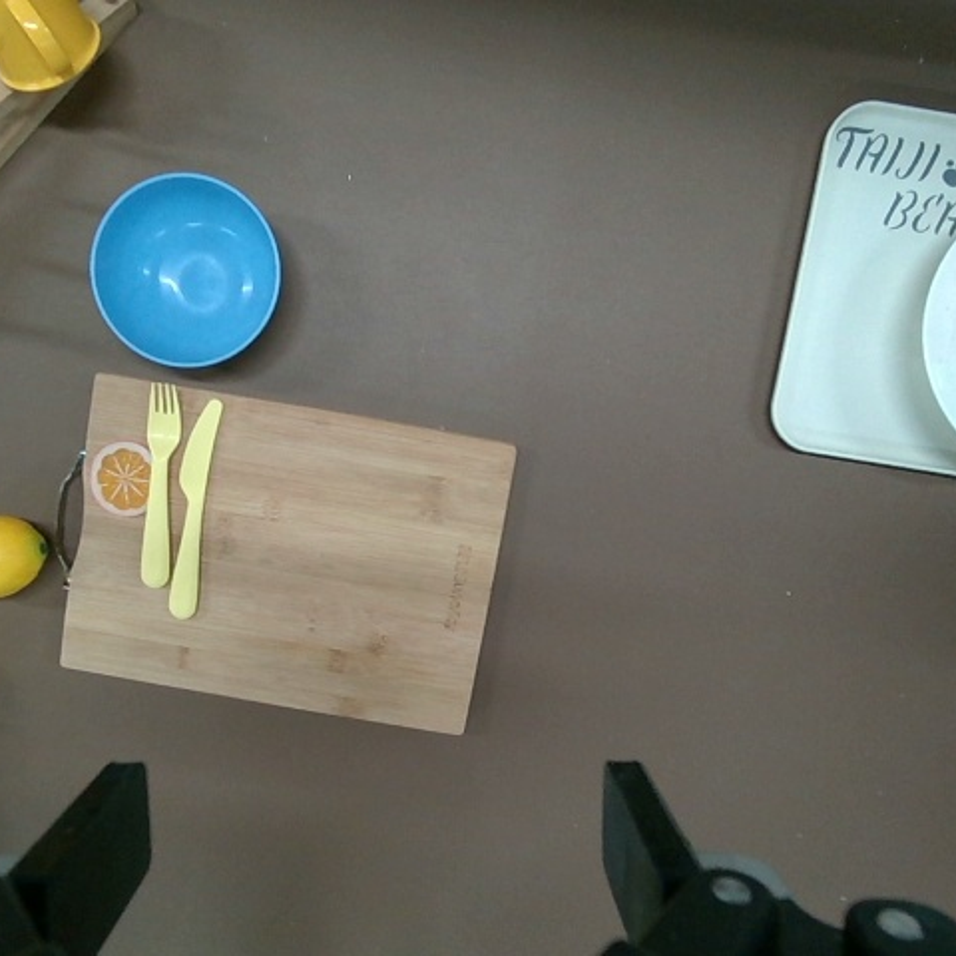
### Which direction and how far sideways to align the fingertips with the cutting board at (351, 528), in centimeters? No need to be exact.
5 cm left.

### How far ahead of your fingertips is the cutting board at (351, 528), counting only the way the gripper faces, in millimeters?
440 mm.

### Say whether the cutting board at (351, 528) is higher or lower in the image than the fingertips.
Higher.

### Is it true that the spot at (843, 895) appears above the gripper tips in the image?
No.

